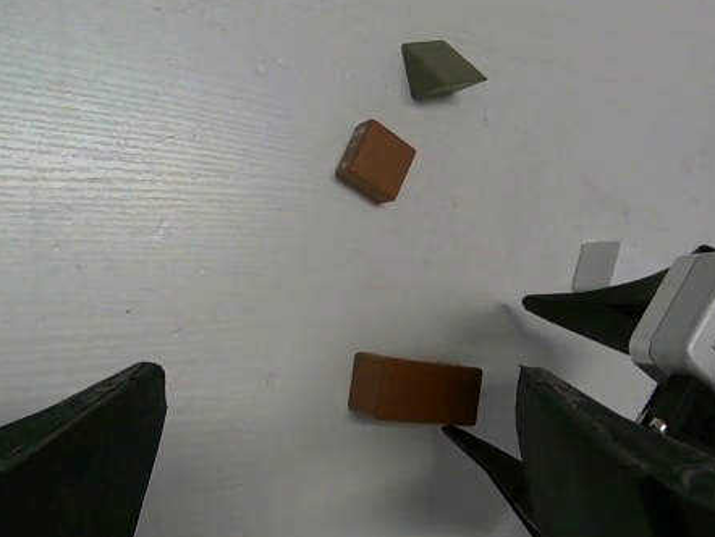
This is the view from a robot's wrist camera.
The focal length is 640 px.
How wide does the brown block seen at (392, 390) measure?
approximately 2.9 cm

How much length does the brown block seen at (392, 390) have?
approximately 6.4 cm

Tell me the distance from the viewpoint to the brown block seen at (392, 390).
approximately 29.7 cm

